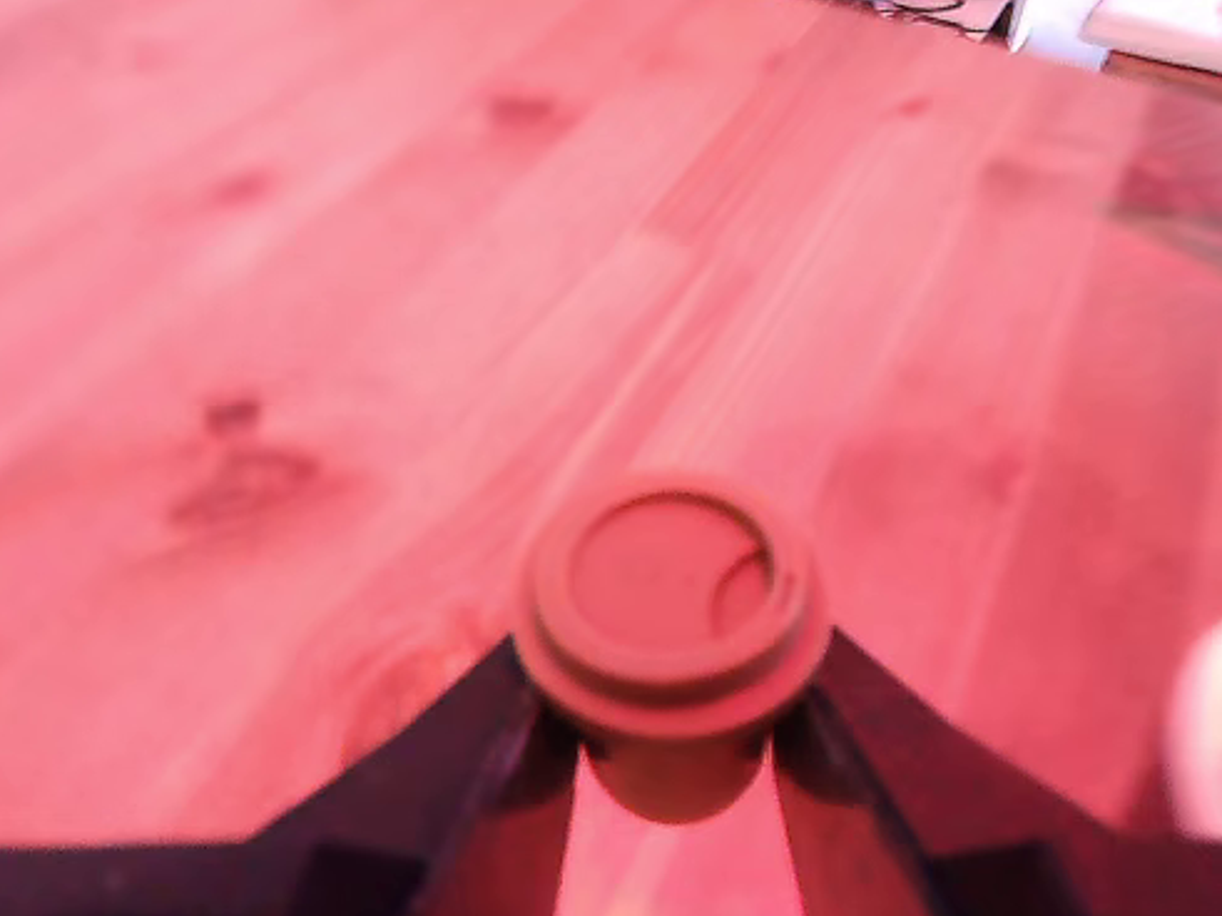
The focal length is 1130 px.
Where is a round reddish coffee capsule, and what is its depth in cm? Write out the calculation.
Position in the image: (673, 626)
Edge pixels: (578, 722), (781, 520)
Span in the image = √((781 − 578)² + (722 − 520)²) = 286 px
True span ≈ 2.5 cm
Depth = focal length × true span ÷ span in the image = 1130 × 2.5 ÷ 286 = 9.9 cm
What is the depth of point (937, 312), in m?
0.35
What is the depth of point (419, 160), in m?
0.40
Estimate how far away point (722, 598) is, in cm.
10.2
